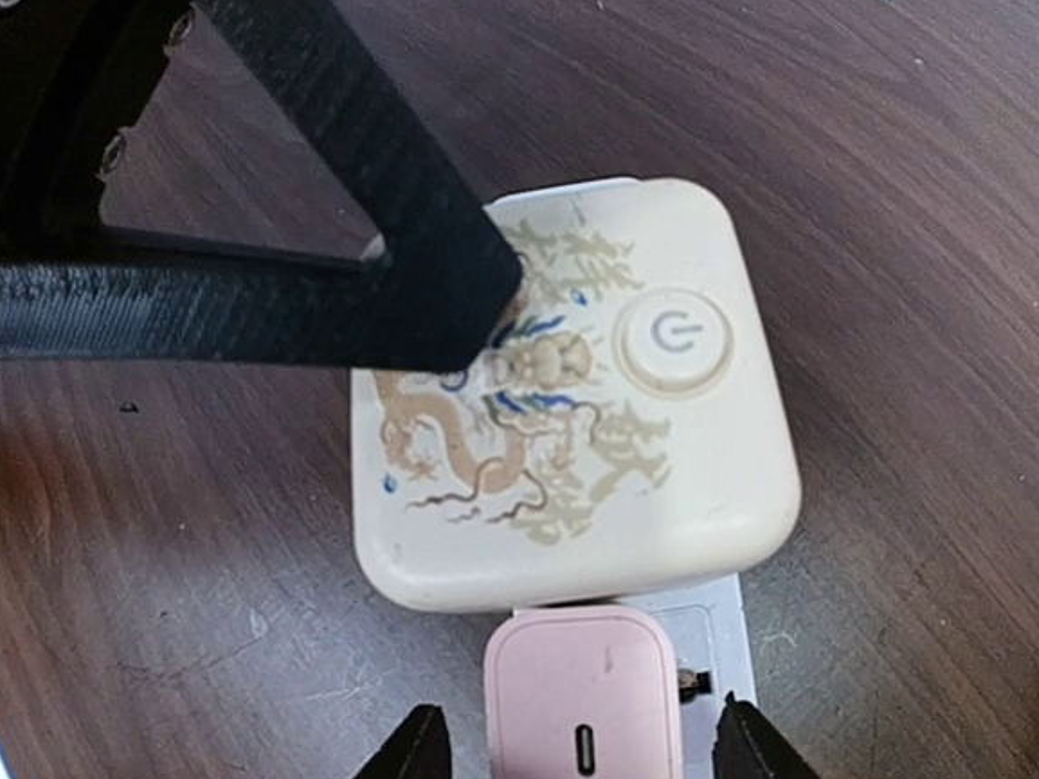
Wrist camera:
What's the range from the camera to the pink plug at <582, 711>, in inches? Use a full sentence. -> The pink plug at <582, 711> lies at roughly 3.2 inches from the camera.
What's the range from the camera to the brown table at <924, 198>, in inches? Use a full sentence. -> The brown table at <924, 198> lies at roughly 7.1 inches from the camera.
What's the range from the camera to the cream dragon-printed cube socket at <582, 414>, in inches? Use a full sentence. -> The cream dragon-printed cube socket at <582, 414> lies at roughly 2.8 inches from the camera.
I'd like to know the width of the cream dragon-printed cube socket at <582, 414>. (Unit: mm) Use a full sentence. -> To fit around the cream dragon-printed cube socket at <582, 414>, the fingers should spread 53 millimetres.
